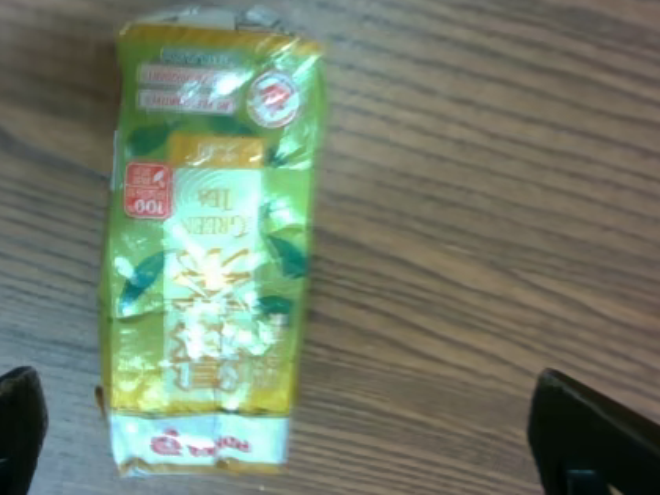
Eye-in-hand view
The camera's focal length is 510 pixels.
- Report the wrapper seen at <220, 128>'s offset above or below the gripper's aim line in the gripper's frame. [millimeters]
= up by 37
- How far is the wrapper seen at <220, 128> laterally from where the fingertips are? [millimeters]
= left by 16
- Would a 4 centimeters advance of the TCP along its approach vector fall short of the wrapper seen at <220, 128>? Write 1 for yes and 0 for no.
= 1
